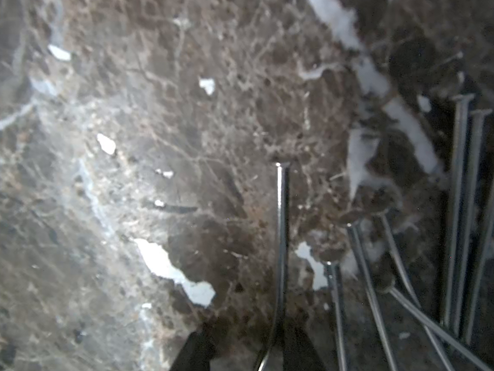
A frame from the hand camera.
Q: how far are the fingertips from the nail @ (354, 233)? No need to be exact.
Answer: 5 centimeters
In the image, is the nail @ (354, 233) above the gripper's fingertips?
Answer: yes
